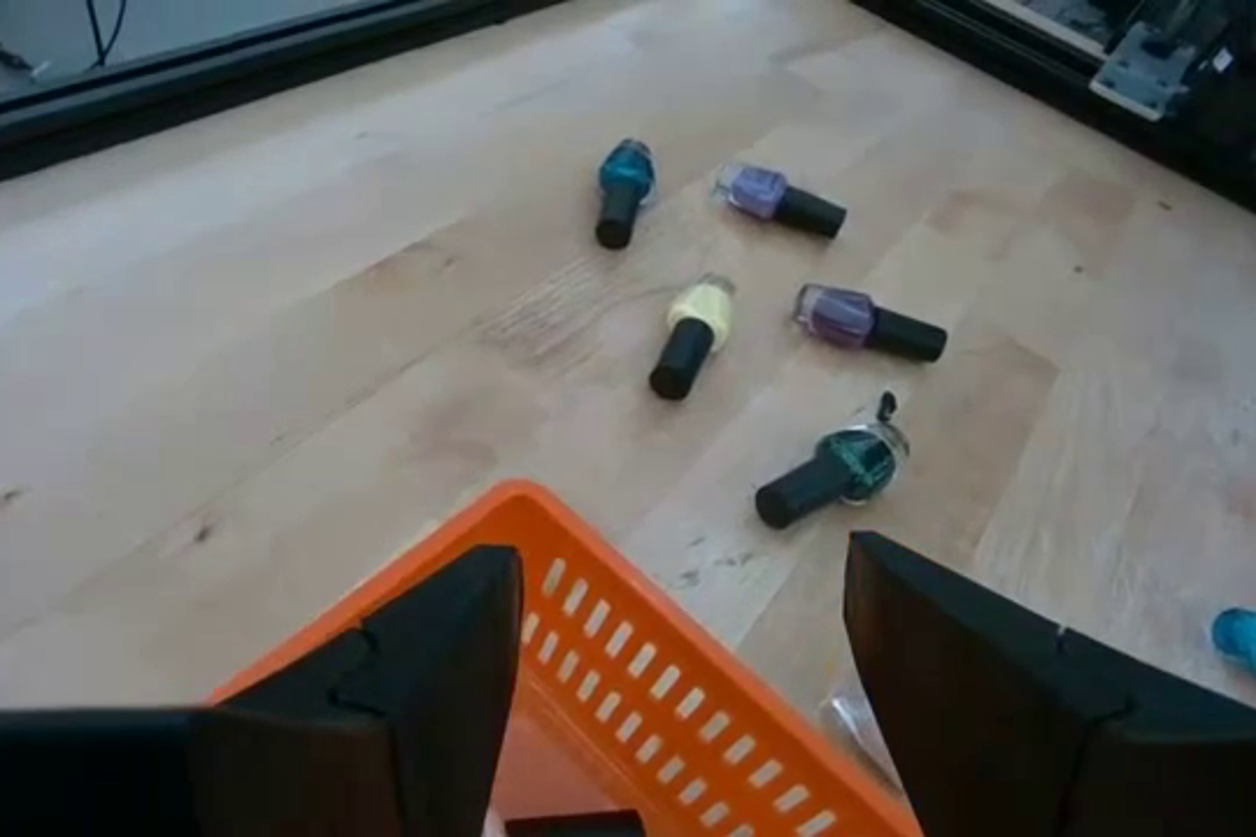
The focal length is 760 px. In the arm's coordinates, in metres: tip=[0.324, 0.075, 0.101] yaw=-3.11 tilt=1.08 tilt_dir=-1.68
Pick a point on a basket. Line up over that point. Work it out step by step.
Basket: at (684, 742)
Where the gripper would land: (545, 775)
Error right in the picture: about 0.028 m
Error up in the picture: about 0.001 m
Picture right, in the arm's axes = (cos(yaw), sin(yaw)) = (cos(-3.11), sin(-3.11)) = (-1.000, -0.032)
Picture up, in the arm's axes = (-sin(yaw), cos(yaw)) = (0.032, -1.000)
Move = error right * picture right + error up * picture up = 0.028 * (-1.000, -0.032) + 0.001 * (0.032, -1.000) = (-0.028, -0.002) m
Goal = tip + move = (0.324, 0.075) + (-0.028, -0.002) = (0.296, 0.073) m
Length of the move = sqrt((-0.028)^2 + (-0.002)^2) = 0.028 m
Lined up already (within 0.02 m)? 0.028 >= 0.02, so no
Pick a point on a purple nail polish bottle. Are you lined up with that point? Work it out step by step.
Purple nail polish bottle: at (840, 315)
Where the gripper would land: (545, 775)
Error right in the picture: about 0.109 m
Error up in the picture: about 0.178 m
Picture right, in the arm's axes = (cos(yaw), sin(yaw)) = (cos(-3.11), sin(-3.11)) = (-1.000, -0.032)
Picture up, in the arm's axes = (-sin(yaw), cos(yaw)) = (0.032, -1.000)
Move = error right * picture right + error up * picture up = 0.109 * (-1.000, -0.032) + 0.178 * (0.032, -1.000) = (-0.103, -0.181) m
Goal = tip + move = (0.324, 0.075) + (-0.103, -0.181) = (0.221, -0.106) m
Length of the move = sqrt((-0.103)^2 + (-0.181)^2) = 0.208 m
Lined up (within 0.02 m)? 0.208 >= 0.02, so no
